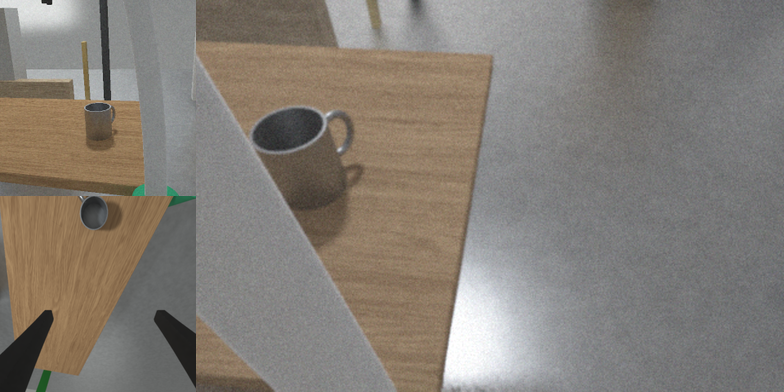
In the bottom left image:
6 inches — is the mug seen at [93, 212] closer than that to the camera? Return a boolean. False
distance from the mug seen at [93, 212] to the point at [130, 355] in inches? 96.5
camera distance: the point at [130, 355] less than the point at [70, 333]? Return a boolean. False
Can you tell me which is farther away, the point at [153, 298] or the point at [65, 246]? point at [153, 298]
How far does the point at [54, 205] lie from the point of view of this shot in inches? 14.2
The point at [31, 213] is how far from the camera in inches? 14.4
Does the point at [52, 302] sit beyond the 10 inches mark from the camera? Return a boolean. True
